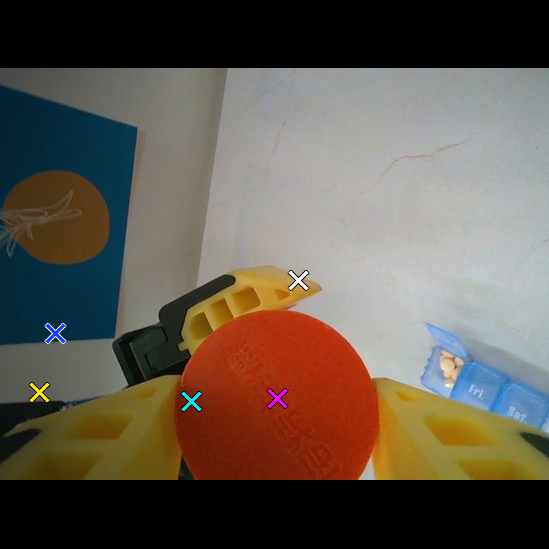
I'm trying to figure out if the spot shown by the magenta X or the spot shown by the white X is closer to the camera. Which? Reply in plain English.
Comparing how far the spot shown by the magenta X and the spot shown by the white X are from the camera, the nearer is the spot shown by the magenta X.
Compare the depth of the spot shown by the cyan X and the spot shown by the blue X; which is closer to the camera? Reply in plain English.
Between the spot shown by the cyan X and the spot shown by the blue X, the lens is nearest to the spot shown by the cyan X.
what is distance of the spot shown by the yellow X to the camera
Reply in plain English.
The spot shown by the yellow X is at a depth of 60.5cm.
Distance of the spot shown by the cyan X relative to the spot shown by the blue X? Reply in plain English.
The segment joining the spot shown by the blue X and the spot shown by the cyan X has a length of 65.1cm.
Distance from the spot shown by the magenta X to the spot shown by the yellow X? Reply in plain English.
The 3D distance between the spot shown by the yellow X and the spot shown by the magenta X comes to 70.3cm.
